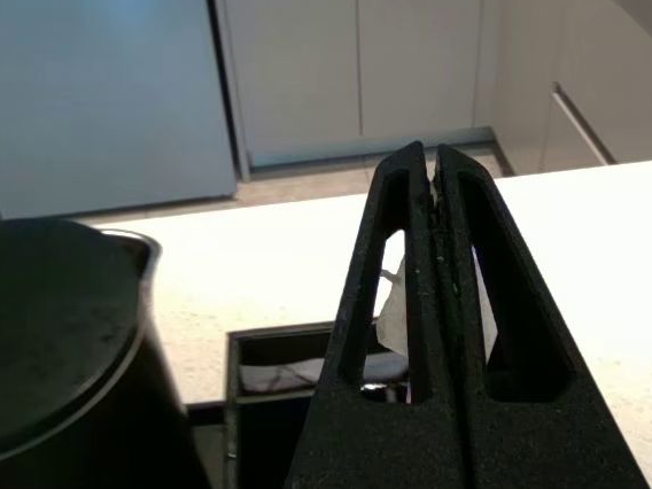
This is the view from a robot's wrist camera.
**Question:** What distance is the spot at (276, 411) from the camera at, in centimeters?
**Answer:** 37.6

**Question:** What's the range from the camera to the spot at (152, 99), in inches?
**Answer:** 66.4

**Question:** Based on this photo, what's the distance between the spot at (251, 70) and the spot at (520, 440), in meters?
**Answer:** 1.730

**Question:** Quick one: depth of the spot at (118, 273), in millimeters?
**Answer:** 293

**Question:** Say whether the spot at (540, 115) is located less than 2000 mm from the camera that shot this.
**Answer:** Yes

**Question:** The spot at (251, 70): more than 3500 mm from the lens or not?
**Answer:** No

